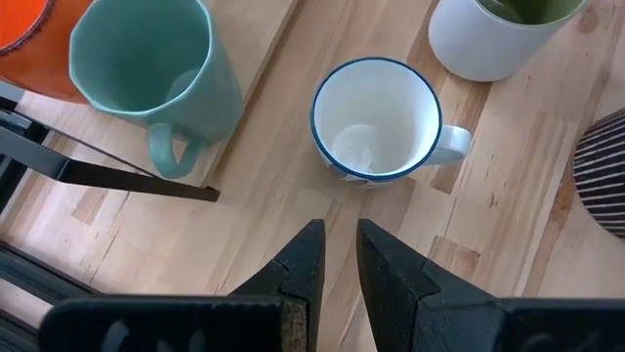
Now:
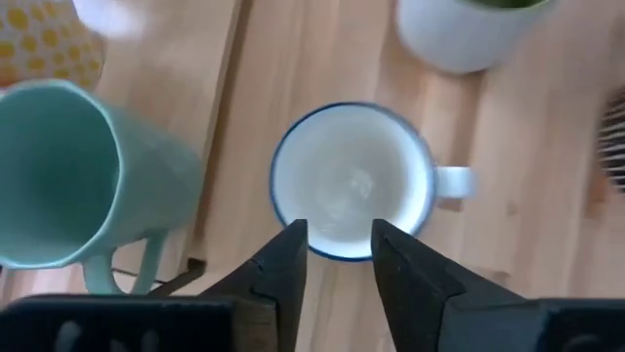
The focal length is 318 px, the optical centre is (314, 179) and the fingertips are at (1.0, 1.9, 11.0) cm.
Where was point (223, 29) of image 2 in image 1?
out of view
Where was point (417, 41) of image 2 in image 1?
[440, 46]
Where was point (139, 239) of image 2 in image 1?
[185, 136]
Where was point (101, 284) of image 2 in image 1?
[161, 149]
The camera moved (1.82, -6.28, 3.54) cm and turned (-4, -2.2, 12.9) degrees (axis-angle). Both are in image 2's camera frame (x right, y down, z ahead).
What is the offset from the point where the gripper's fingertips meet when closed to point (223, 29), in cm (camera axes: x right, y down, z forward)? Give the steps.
Match in image 1: out of view, so can't triangulate
Estimated depth ≈ 24.4 cm
Right of the camera = (x - centre x) × depth / focal length = (223 - 314) × 24.4 / 318 = -7.0 cm
Down from the camera = (y - centre y) × depth / focal length = (29 - 179) × 24.4 / 318 = -11.5 cm
From the fingertips = (right, down, depth) - fingertips = (-7.0, -11.5, 24.4) - (1.0, 1.9, 11.0) = (-8.0, -13.4, 13.4) cm
Would the fingertips close on that exact spot? no
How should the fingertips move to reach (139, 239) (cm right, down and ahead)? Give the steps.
Match in image 1: (185, 136)
Lens distortion: small
With the camera's turn undone = (185, 136) rotated by (4, 2.2, -12.9) degrees = (189, 143)
Parallax in y = 143 - 239 = -96 px
Pixels from centre = 143 - 179 = -36 px
Depth = (focal length × move down - pixels from centre × move ahead) / parallax = (318 × (-6.28) - (-36) × 3.54) / (-96) = (-1997.04 - (-127.44)) / (-96) = -1869.6 / (-96) = 19.5 cm
Right of the camera ≈ -10.9 cm
Down from the camera ≈ 3.7 cm
From the fingertips = (right, down, depth) - fingertips = (-10.9, 3.7, 19.5) - (1.0, 1.9, 11.0) = (-11.9, 1.8, 8.5) cm
Would the fingertips close on that exact spot? no
